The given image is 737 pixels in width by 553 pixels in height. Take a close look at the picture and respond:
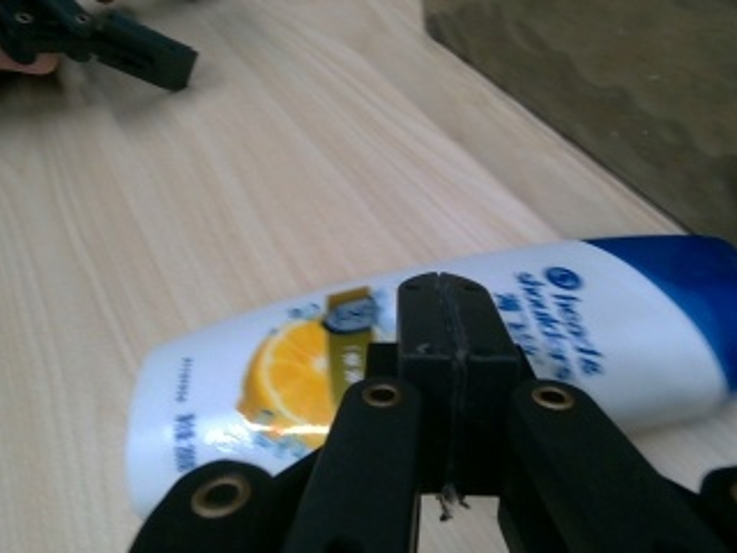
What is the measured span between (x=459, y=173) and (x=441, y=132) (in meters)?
0.024

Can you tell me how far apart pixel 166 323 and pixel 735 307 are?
180 millimetres

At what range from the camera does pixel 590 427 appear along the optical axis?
0.203 ft

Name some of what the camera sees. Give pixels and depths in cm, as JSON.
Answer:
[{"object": "dark wall", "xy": [696, 127], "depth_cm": 13.8}, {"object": "bottle", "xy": [593, 335], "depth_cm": 12.1}]

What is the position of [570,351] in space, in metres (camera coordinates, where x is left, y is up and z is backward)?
(-0.049, -0.018, -0.120)

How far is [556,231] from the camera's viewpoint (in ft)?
0.580

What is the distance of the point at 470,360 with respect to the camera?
0.072 metres

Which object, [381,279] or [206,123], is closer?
[381,279]

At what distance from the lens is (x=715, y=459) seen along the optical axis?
0.132m

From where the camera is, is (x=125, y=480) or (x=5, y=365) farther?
(x=5, y=365)

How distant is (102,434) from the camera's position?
0.563 ft

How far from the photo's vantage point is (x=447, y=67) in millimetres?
230

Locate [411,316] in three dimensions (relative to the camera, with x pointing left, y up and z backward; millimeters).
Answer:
(-7, -7, -86)

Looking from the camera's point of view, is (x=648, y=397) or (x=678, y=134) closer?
(x=648, y=397)

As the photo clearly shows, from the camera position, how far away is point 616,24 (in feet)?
0.469

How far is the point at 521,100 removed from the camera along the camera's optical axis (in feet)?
0.677

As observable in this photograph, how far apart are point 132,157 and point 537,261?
196mm

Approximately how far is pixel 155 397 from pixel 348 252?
0.084 meters
